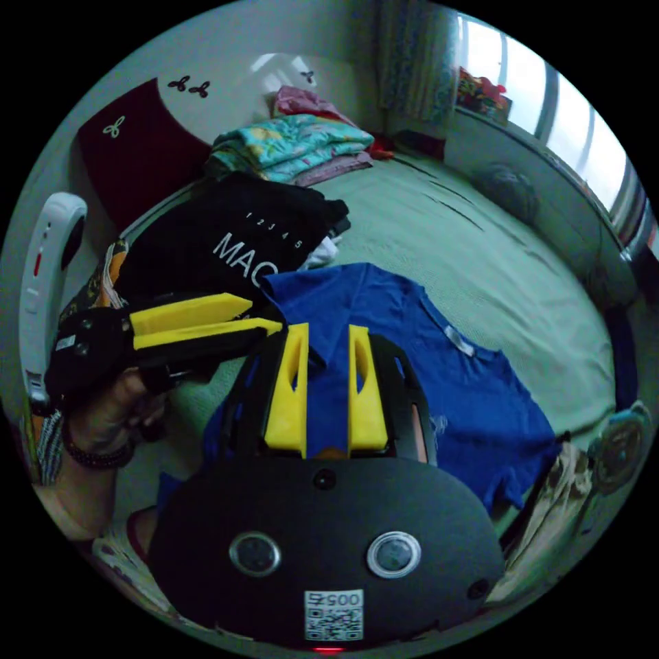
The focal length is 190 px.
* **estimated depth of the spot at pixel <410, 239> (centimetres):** 43.9
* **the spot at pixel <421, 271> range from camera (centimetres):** 38.8
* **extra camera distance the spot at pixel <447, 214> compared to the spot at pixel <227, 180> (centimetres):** 23.5
